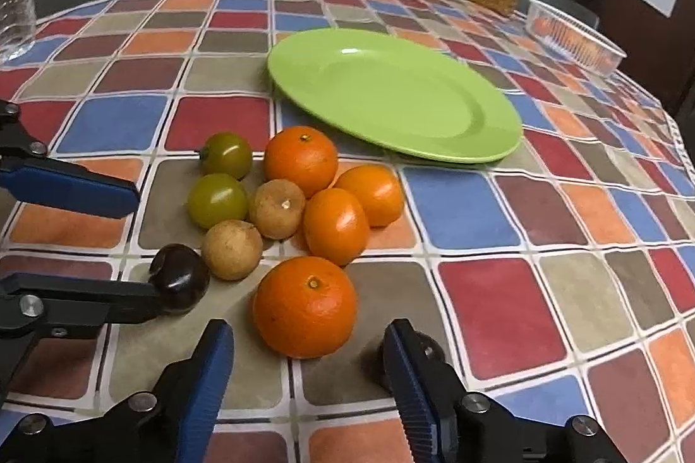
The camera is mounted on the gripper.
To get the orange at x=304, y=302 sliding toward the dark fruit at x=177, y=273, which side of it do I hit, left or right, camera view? right
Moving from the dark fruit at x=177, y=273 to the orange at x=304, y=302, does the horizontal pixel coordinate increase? yes
